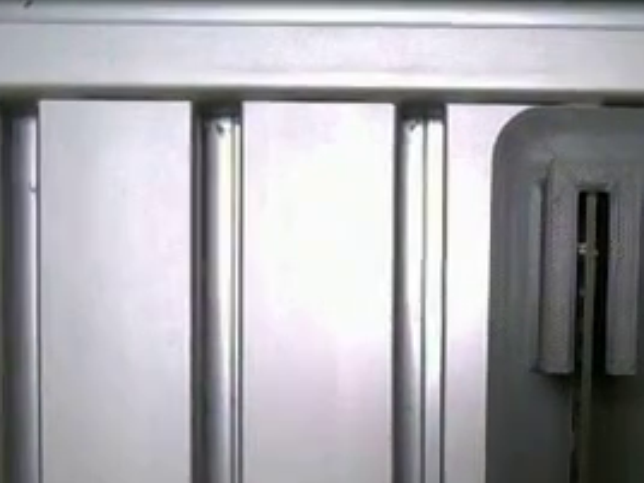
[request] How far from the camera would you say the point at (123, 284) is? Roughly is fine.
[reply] around 8 inches
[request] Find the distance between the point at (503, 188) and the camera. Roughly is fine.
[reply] around 7 inches
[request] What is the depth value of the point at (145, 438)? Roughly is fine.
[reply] around 7 inches
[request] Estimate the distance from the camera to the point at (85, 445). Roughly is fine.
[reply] around 8 inches
